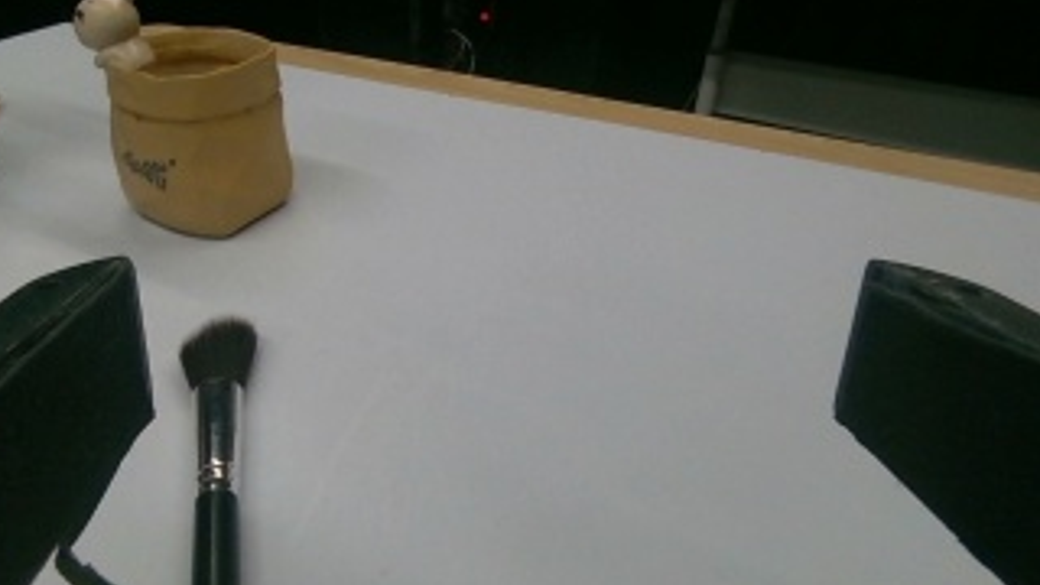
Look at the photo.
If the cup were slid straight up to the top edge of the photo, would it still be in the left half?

Yes.

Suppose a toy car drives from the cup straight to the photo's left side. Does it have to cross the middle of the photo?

No.

